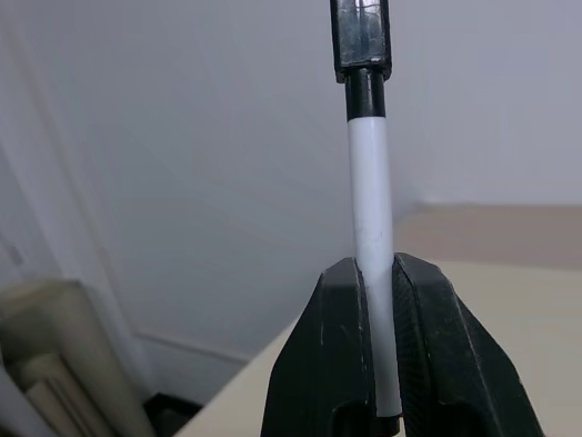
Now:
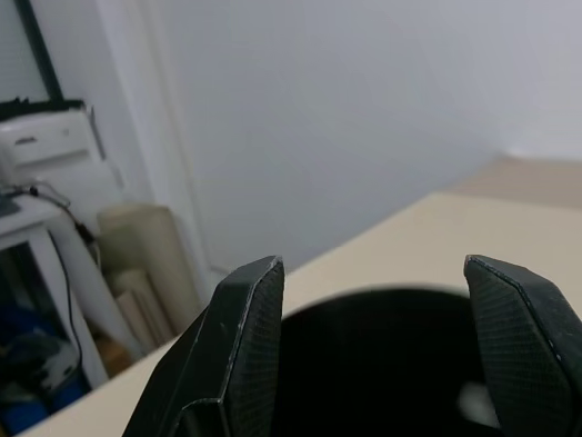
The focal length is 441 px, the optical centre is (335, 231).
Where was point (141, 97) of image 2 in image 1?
[33, 165]
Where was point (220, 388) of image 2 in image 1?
on the gripper
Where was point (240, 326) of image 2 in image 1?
on the gripper
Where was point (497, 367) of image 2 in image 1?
on the gripper
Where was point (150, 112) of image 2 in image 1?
[46, 181]
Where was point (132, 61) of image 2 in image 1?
[18, 128]
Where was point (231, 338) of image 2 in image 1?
on the gripper
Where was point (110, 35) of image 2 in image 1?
out of view
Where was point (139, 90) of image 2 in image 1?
[30, 158]
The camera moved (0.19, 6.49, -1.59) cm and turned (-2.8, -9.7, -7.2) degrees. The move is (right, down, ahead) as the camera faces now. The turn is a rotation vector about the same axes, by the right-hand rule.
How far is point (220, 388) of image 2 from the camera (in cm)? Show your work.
In image 1: it moves with the camera, so can't triangulate
Depth ≈ 5.9 cm
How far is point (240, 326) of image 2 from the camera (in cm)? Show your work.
In image 1: it moves with the camera, so can't triangulate
Depth ≈ 6.8 cm
